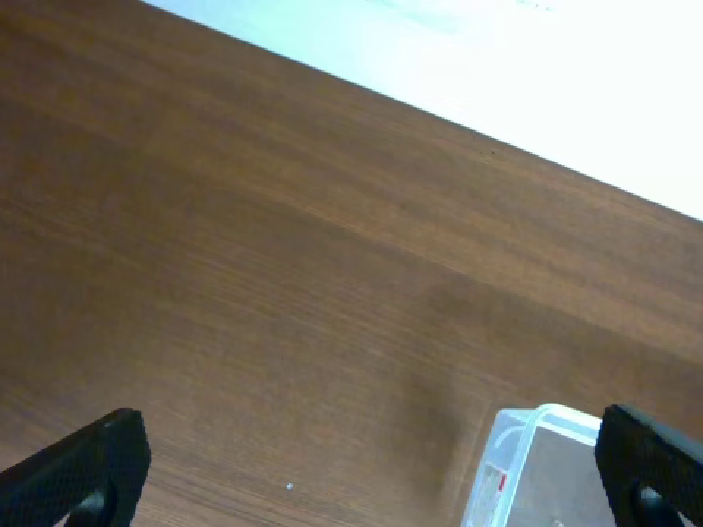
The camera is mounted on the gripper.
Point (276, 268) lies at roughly 0.448 m from the camera.
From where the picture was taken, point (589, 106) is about 0.404 m away.
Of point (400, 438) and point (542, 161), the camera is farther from point (542, 161).
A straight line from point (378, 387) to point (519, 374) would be 0.134 m long.
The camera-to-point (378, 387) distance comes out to 0.429 m.
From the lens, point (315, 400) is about 0.424 m away.
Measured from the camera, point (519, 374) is 0.440 m away.
